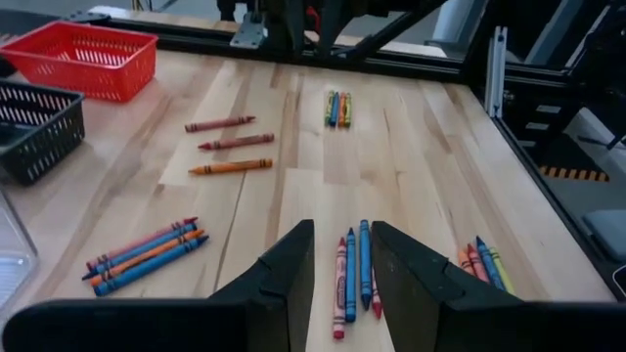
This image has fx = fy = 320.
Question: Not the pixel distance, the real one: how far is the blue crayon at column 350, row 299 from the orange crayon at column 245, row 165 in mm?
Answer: 187

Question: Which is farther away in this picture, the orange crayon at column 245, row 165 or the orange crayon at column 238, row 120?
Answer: orange crayon at column 238, row 120

